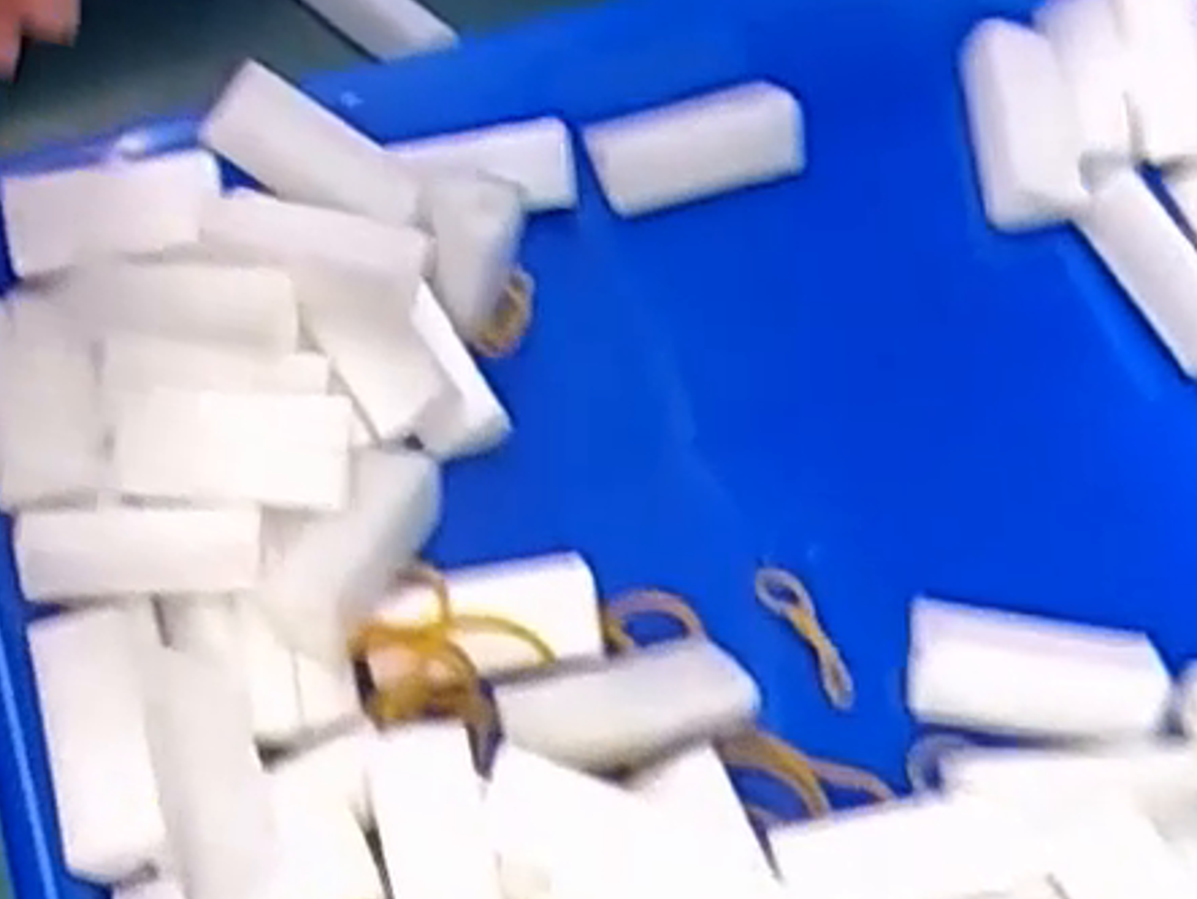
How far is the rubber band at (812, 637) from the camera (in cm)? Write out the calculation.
Endpoints: (760, 568), (853, 701)
Physical span ≈ 3.2 cm
Span in pixels = sqrt((853 - 760)^2 + (701 - 568)^2) = 162 px
Focal length ≈ 1830 px
Distance = focal length * physical span / span in pixels = 1830 * 3.2 / 162 = 36.1 cm
